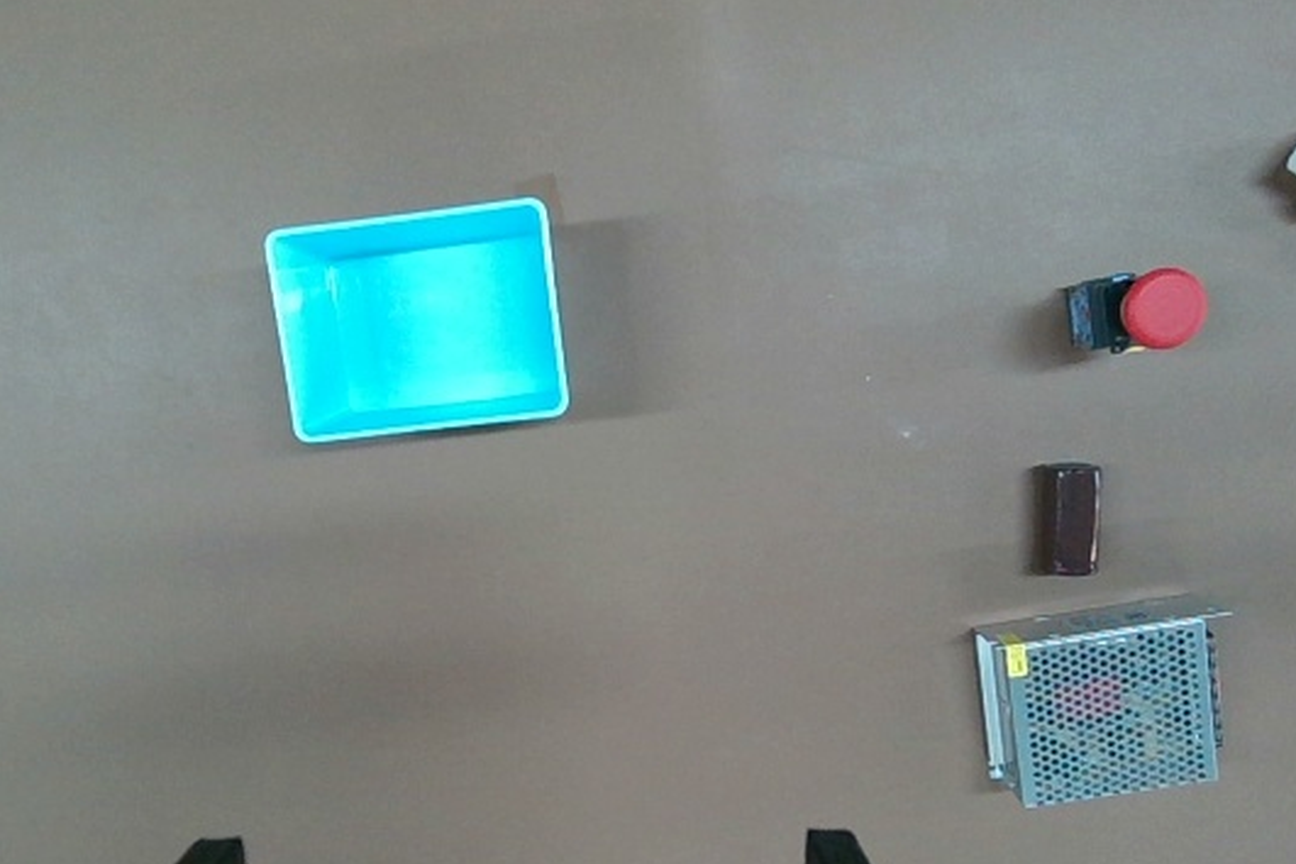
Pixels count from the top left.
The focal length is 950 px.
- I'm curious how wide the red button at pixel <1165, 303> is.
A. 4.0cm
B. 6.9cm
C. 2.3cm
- A
